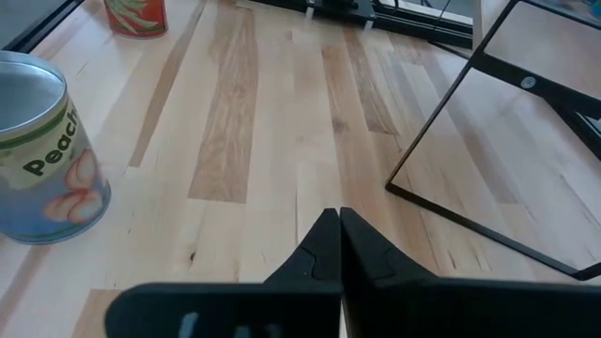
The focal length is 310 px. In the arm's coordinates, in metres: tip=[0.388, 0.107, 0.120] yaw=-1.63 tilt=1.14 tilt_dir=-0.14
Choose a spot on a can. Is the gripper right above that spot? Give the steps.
Can: at (54, 188)
Where the gripper would land: (283, 333)
Offset right in the picture ≈ -0.144 m
Offset up in the picture ≈ 0.051 m
Picture right, in the arm's axes = (cos(yaw), sin(yaw)) = (cos(-1.63), sin(-1.63)) = (-0.059, -0.998)
Picture up, in the arm's axes = (-sin(yaw), cos(yaw)) = (0.998, -0.059)
Move = offset right × picture right + offset up × picture up = -0.144 × (-0.059, -0.998) + 0.051 × (0.998, -0.059) = (0.059, 0.141) m
Target = tip + move = (0.388, 0.107) + (0.059, 0.141) = (0.447, 0.248) m
Distance to move = √(0.059² + 0.141²) = 0.153 m
Lined up (within 0.02 m)? 0.153 ≥ 0.02, so no
